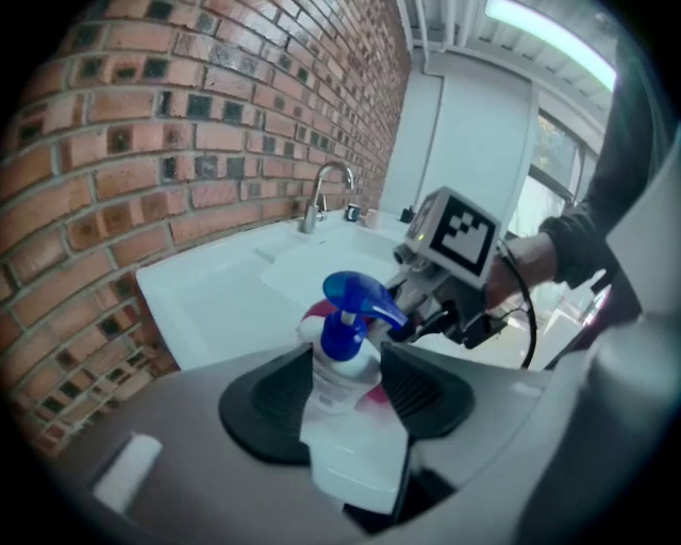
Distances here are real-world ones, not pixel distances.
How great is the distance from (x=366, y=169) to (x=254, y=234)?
37.22 inches

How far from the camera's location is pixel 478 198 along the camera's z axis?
1.26m

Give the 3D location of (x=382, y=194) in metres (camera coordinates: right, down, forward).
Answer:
(0.438, -0.820, 1.623)

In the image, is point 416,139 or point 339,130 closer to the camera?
point 339,130

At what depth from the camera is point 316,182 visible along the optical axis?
49.1 cm

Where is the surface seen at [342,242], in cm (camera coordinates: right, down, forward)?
(0.0, -12.5, 72.4)

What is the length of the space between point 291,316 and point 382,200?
5.572ft

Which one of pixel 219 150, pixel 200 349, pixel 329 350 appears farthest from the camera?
pixel 219 150

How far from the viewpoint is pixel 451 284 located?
12.0cm

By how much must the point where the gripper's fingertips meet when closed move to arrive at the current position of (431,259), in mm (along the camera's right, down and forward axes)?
(61, -61, 4)

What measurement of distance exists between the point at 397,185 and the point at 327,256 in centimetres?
143.3

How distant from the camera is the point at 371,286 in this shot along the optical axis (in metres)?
0.08

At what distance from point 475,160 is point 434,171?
17.73 inches

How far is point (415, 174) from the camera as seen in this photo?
142.0 centimetres

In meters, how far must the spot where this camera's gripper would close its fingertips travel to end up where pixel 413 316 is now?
0.06

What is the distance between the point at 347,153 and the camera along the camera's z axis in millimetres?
710

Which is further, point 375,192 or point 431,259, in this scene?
point 375,192

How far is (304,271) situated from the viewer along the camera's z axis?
427 millimetres

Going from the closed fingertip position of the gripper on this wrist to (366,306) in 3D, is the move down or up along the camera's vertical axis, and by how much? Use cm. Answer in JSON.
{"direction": "up", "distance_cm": 3.6}

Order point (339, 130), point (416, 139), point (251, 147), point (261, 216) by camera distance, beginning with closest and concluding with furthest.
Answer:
point (251, 147), point (261, 216), point (339, 130), point (416, 139)

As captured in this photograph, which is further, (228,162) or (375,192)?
(375,192)

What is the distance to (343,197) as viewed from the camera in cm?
87.1

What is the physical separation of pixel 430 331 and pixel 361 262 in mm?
536

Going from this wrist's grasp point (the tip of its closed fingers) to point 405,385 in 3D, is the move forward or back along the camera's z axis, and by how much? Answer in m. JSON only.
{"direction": "back", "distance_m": 0.044}

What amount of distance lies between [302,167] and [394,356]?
60.0cm

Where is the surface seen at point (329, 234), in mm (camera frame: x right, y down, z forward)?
(-51, -139, 626)

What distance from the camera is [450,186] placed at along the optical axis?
1.33 meters
